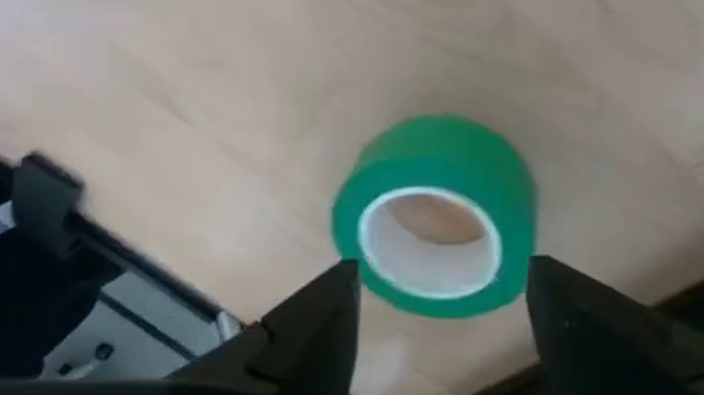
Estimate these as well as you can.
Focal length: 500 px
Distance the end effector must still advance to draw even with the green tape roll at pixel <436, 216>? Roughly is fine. 6 centimetres in the pointing direction.
